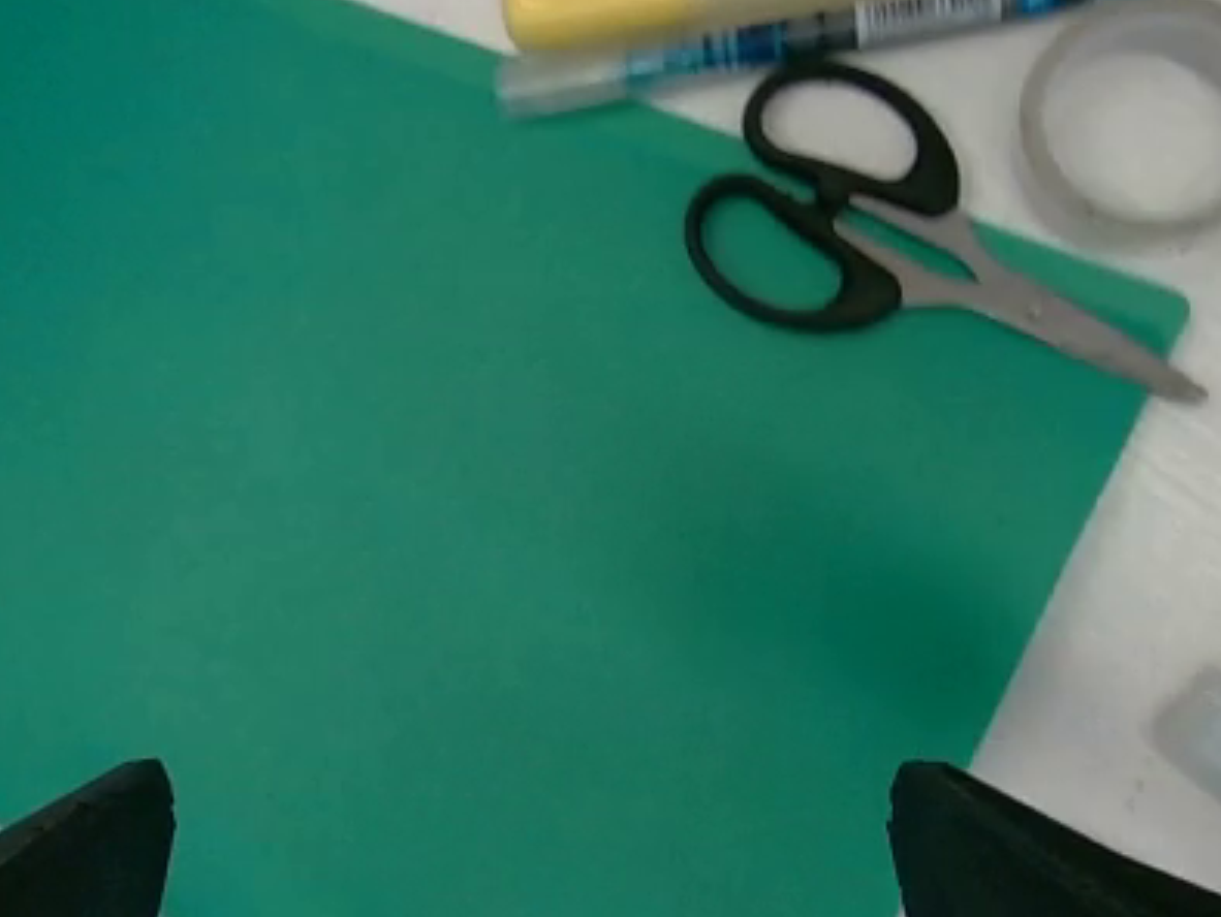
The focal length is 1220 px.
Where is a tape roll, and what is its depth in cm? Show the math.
Pixel: (1197, 35)
Edge pixels: (1132, 3), (1185, 232)
Span in pixels = sqrt((1185 - 1132)^2 + (232 - 3)^2) = 235 px
Actual span ≈ 4.8 cm
Distance from the camera = focal length * actual span / span in pixels = 1220 * 4.8 / 235 = 24.9 cm
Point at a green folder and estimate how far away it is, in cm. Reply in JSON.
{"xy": [317, 447], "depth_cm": 30.8}
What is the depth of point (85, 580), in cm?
32.9
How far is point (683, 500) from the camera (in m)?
0.286
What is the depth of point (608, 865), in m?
0.298
